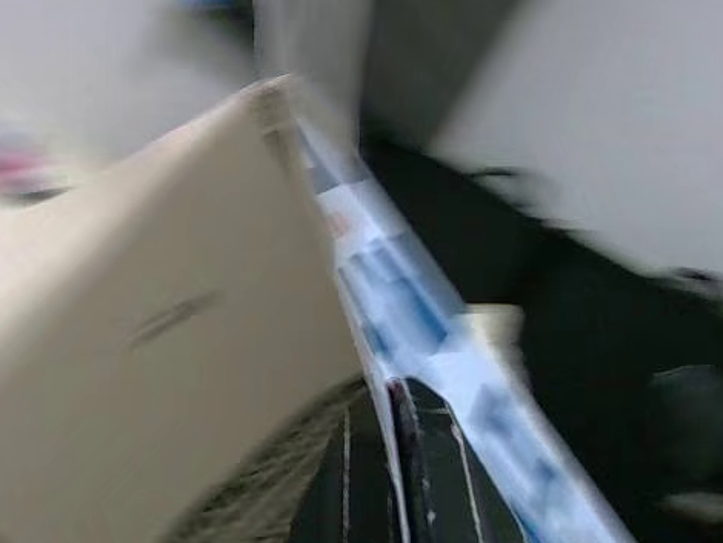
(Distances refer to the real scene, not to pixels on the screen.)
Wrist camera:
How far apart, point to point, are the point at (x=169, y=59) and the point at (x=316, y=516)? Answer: 95.5 centimeters
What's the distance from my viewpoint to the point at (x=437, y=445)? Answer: 8.2 centimeters
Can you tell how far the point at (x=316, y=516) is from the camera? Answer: 7.3 centimeters
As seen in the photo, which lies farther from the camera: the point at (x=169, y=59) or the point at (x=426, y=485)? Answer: the point at (x=169, y=59)
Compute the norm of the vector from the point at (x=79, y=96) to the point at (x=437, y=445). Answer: 92.6 centimeters
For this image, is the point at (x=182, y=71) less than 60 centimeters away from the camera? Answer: no
